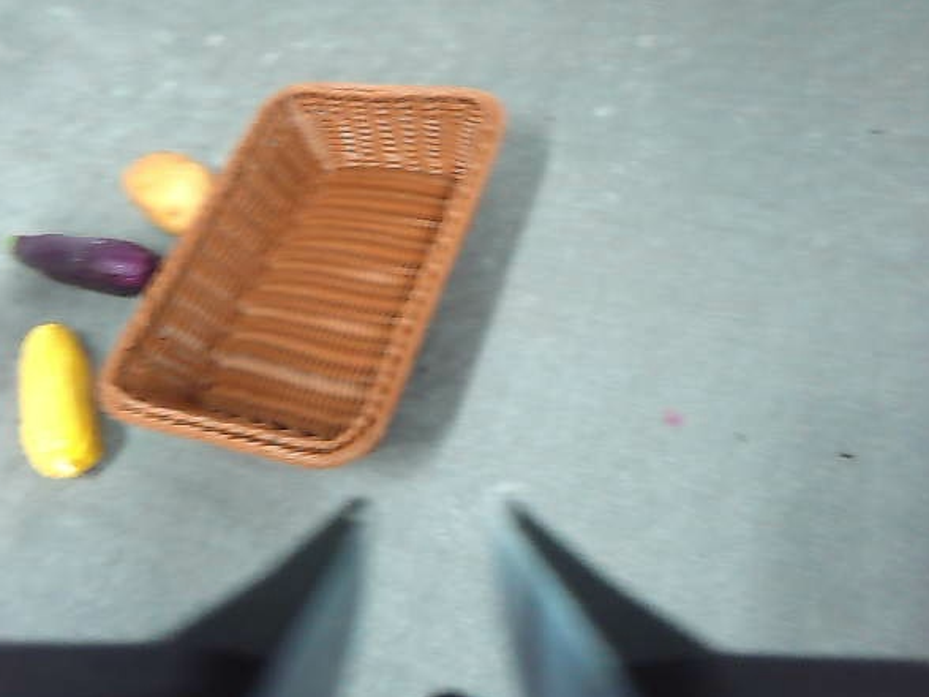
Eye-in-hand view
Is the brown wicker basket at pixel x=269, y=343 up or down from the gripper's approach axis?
down

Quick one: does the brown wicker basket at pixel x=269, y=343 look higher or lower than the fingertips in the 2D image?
higher

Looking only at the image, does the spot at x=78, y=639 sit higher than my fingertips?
no

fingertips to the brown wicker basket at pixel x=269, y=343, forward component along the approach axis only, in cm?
35.5

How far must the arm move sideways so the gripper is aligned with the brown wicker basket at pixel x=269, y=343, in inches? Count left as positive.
+4.7

